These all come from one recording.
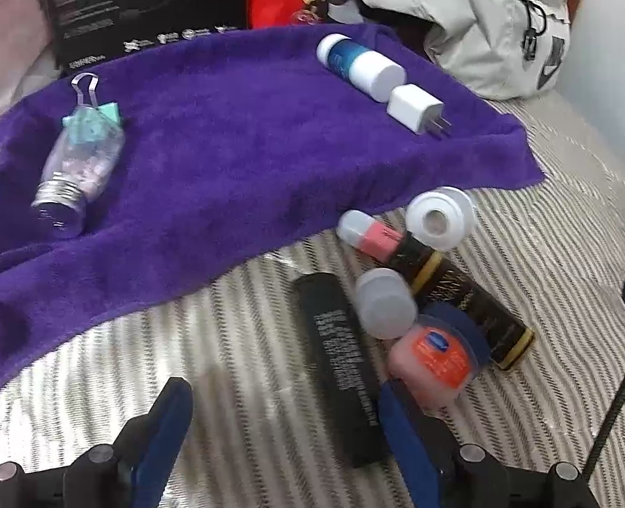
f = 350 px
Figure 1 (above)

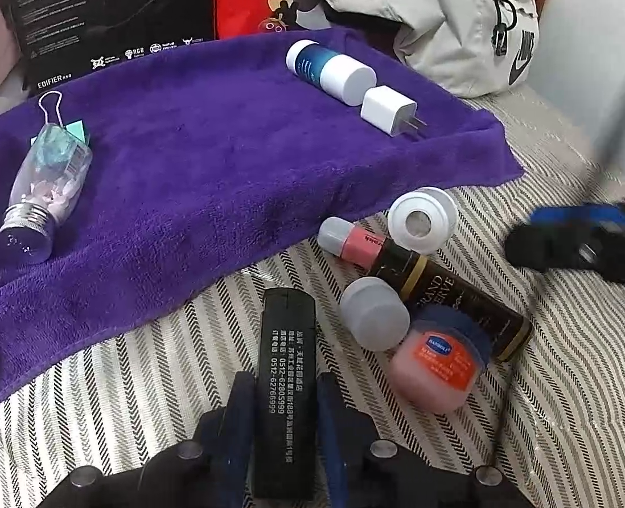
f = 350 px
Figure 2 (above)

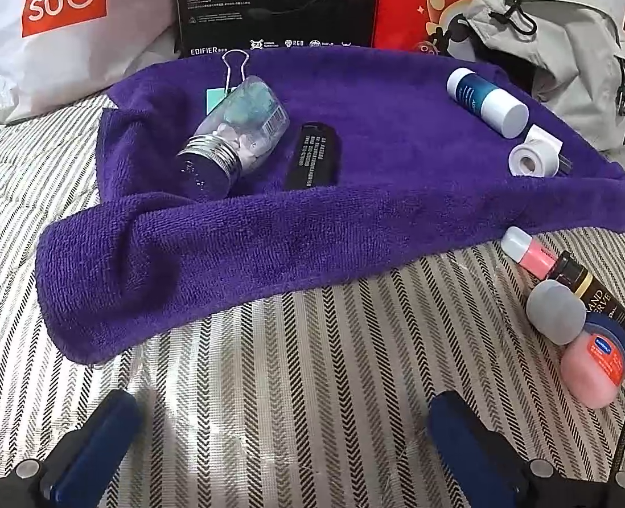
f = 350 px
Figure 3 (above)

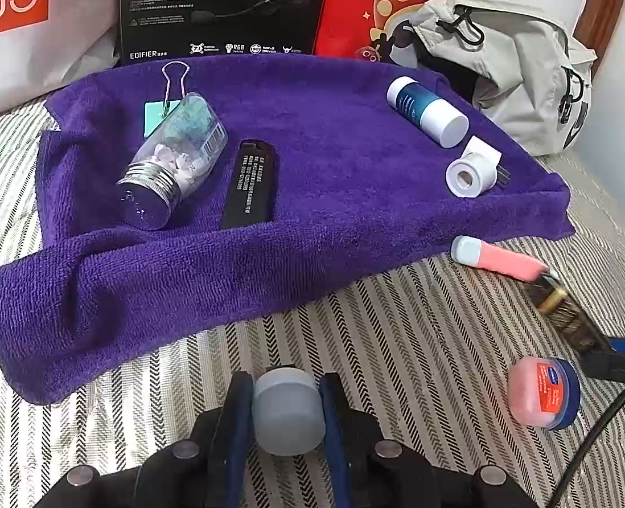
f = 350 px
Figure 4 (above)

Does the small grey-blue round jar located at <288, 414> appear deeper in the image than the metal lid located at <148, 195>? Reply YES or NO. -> NO
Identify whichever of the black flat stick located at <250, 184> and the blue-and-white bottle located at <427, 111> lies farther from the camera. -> the blue-and-white bottle
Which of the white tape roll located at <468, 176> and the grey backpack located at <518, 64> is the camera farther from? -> the grey backpack
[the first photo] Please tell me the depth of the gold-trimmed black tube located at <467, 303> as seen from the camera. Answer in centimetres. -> 13.7 cm
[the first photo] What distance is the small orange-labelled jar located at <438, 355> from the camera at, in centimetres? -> 12.0 cm
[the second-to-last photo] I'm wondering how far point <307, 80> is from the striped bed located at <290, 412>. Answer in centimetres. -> 25.7 cm
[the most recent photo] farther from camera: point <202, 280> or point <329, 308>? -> point <329, 308>
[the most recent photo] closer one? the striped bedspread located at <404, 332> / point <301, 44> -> the striped bedspread located at <404, 332>
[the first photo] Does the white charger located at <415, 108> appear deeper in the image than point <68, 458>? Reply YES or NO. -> YES
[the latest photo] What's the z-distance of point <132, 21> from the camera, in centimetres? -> 26.2 cm
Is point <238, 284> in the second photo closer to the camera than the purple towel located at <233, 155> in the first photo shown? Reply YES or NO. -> YES
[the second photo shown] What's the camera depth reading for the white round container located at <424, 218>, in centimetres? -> 14.9 cm
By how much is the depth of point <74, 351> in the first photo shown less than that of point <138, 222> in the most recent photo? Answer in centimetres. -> 2.8 cm
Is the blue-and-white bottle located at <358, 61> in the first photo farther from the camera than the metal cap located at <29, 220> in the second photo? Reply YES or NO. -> YES
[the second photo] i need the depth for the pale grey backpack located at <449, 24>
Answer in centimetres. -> 26.6 cm
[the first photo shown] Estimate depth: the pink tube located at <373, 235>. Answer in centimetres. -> 16.2 cm
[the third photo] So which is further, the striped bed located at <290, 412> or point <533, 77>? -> point <533, 77>
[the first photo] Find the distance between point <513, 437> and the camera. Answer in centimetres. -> 11.8 cm
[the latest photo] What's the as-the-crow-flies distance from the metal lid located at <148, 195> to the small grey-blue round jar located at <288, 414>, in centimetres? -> 10.6 cm
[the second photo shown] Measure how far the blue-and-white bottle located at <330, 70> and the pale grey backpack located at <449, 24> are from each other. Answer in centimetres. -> 15.0 cm
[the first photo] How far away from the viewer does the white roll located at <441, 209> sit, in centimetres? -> 15.0 cm
